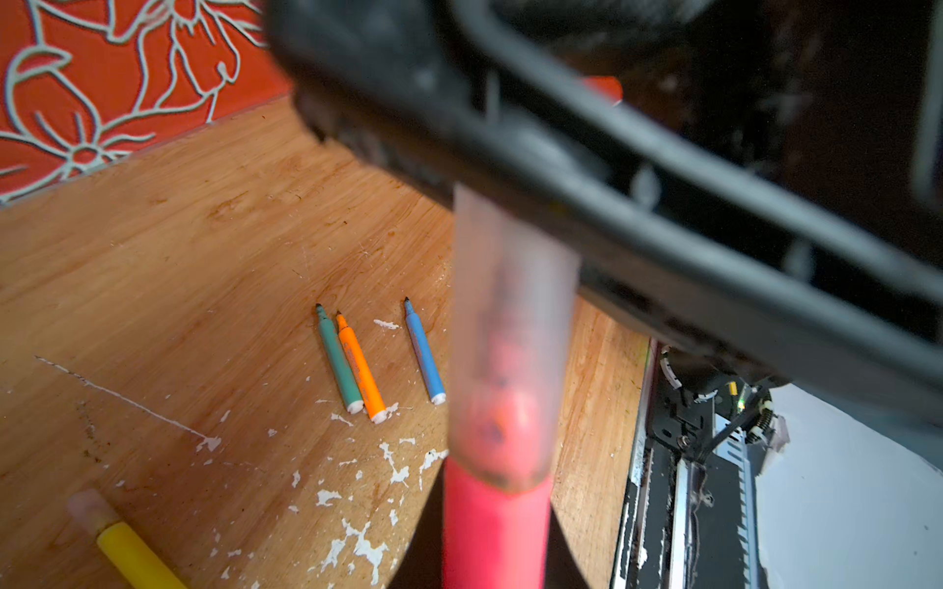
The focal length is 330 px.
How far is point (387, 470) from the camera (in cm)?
29.3
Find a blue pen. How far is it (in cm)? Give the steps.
Position in the image: (420, 344)
Edges: (405, 299), (440, 403)
Apparent span = √((440 - 405)² + (403 - 299)²) = 110 px
Real span ≈ 12.0 cm
Distance from the camera = focal length · real span / apparent span = 330 · 12.0 / 110 = 36.0 cm
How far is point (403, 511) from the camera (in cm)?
27.8
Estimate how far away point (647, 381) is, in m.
0.404
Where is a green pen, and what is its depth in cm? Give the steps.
Position in the image: (325, 326)
Edges: (317, 303), (357, 412)
Apparent span = √((357 - 317)² + (412 - 303)²) = 116 px
Real span ≈ 12.1 cm
Distance from the camera = focal length · real span / apparent span = 330 · 12.1 / 116 = 34.4 cm
